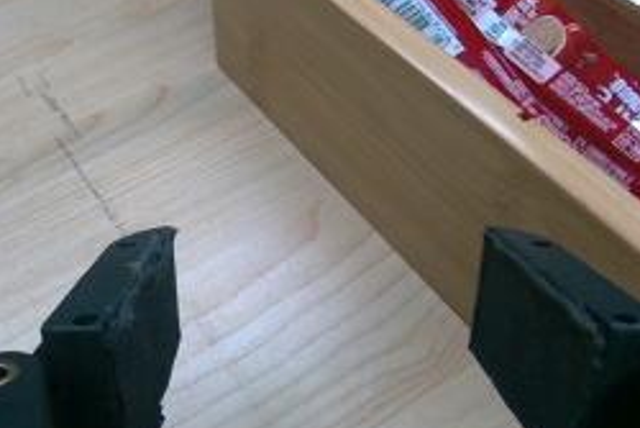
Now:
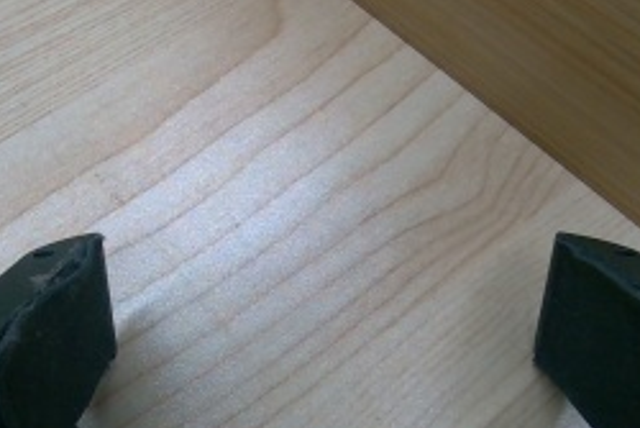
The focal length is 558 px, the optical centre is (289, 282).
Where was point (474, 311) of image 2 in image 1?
out of view
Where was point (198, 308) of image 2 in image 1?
[254, 413]
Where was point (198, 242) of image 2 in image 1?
[257, 371]
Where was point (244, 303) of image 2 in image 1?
[281, 412]
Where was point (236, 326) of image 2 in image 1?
[276, 426]
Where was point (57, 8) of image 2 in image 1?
[178, 208]
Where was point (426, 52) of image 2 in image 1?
[405, 259]
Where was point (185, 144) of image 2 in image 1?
[252, 308]
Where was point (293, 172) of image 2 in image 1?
[316, 332]
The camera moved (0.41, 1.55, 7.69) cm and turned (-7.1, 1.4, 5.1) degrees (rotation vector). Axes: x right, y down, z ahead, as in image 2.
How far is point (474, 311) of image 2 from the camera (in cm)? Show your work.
In image 1: out of view, so can't triangulate
Depth ≈ 10.4 cm
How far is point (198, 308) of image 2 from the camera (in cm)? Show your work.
In image 1: (254, 413)
Lens distortion: small
Without the rotation = (254, 413) rotated by (7.1, -1.4, -5.1) degrees = (250, 345)
Shift in x = 250 - 198 = 52 px
Pixels from centre = 250 - 289 = -39 px
Depth = (focal length × move right - pixels from centre × move ahead) / shift = (558 × 0.41 - (-39) × 7.69) / 52 = (228.78 - (-299.91)) / 52 = 528.69 / 52 = 10.2 cm
